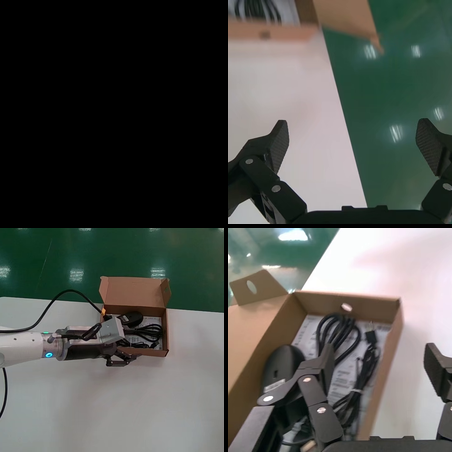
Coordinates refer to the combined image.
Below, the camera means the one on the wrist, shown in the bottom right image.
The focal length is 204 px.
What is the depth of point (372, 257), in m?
0.422
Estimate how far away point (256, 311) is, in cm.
36.1
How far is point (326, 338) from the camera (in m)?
0.326
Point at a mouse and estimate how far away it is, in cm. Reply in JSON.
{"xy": [281, 363], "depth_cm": 27.8}
